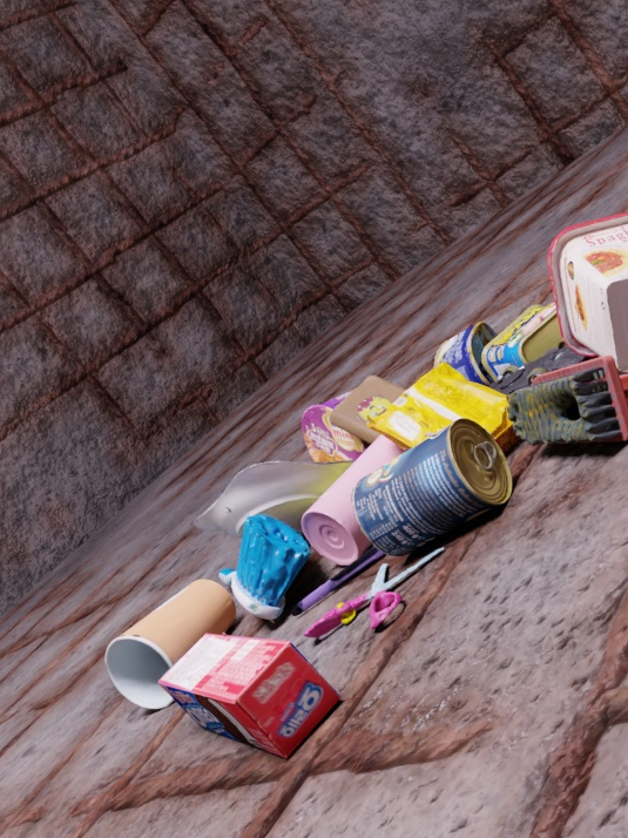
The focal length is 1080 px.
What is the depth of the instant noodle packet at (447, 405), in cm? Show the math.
Edges: (363, 417), (511, 421)
Actual size parallel to the image plane ≈ 13.6 cm
Size in the image = √((511 - 363)² + (421 - 417)²) = 148 px
Depth = focal length × actual size / size in the image = 1080 × 13.6 / 148 = 99.2 cm
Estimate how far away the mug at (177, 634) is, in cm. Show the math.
Edges: (212, 580), (124, 697)
Actual size parallel to the image plane ≈ 14.1 cm
Size in the image = √((212 - 124)² + (697 - 580)²) = 146 px
Depth = focal length × actual size / size in the image = 1080 × 14.1 / 146 = 104.3 cm
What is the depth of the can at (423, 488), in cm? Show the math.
Edges: (360, 526), (504, 454)
Actual size parallel to the image plane ≈ 13.0 cm
Size in the image = √((504 - 360)² + (526 - 454)²) = 161 px
Depth = focal length × actual size / size in the image = 1080 × 13.0 / 161 = 87.2 cm
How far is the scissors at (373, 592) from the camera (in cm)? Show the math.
Edges: (304, 635), (445, 548)
Actual size parallel to the image plane ≈ 13.0 cm
Size in the image = √((445 - 304)² + (635 - 548)²) = 166 px
Depth = focal length × actual size / size in the image = 1080 × 13.0 / 166 = 84.6 cm
